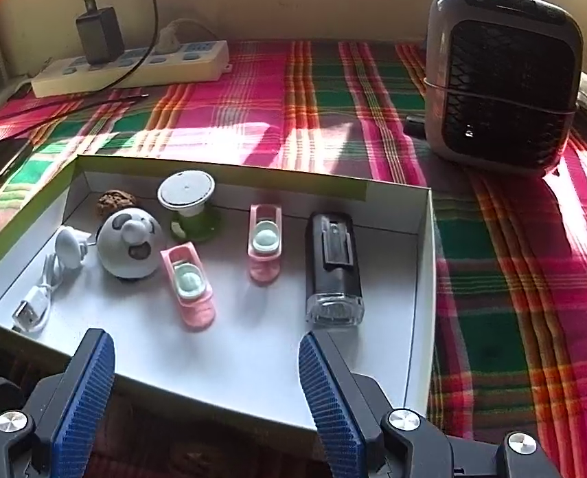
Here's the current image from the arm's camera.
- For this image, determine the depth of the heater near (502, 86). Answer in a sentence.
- Seen from the camera, the heater near (502, 86) lies at a depth of 0.251 meters.
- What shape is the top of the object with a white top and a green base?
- Round, like a disc
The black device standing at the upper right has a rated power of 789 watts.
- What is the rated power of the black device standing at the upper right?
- Its rated power is 789 watts.
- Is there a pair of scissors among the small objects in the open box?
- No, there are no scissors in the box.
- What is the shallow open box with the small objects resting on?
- A colorful plaid cloth
